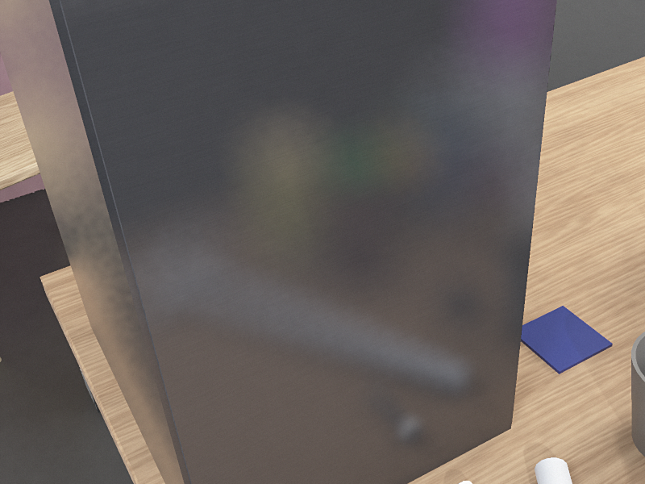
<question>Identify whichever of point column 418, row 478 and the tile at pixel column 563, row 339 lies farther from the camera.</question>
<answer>the tile at pixel column 563, row 339</answer>
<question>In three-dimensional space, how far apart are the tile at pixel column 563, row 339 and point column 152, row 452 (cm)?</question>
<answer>37.7 centimetres</answer>
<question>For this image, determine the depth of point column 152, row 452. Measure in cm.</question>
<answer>63.6 centimetres</answer>
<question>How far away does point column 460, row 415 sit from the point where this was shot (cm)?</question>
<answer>60.4 centimetres</answer>
